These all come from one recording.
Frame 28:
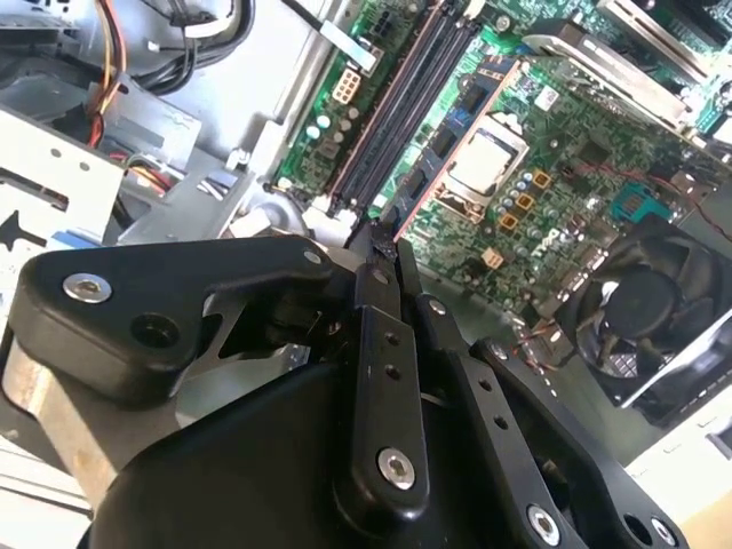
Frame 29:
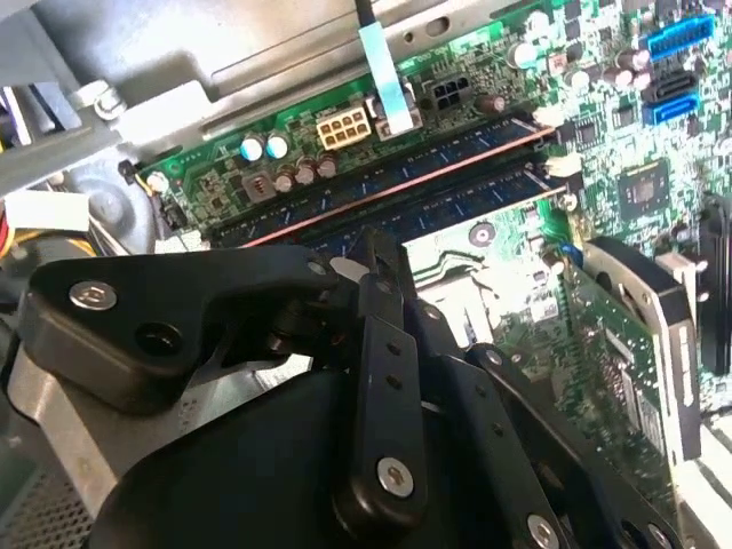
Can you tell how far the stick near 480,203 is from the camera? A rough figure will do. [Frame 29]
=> 17 centimeters or so.
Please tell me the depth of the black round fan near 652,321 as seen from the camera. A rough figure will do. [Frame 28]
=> 25 centimeters.
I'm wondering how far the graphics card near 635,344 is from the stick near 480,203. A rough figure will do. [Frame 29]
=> It comes to 8 centimeters.
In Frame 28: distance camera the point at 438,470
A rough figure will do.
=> It's roughly 7 centimeters from the lens.
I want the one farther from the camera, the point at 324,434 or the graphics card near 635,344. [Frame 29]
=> That's the graphics card near 635,344.
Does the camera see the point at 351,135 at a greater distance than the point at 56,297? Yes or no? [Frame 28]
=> Yes
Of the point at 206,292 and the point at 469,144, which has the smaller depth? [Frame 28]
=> That's the point at 206,292.
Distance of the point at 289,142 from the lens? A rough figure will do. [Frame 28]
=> Maybe 32 centimeters.
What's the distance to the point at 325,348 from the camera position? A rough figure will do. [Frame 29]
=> 11 centimeters or so.
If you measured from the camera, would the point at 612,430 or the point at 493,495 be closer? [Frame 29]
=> It looks like the point at 493,495 is nearer.
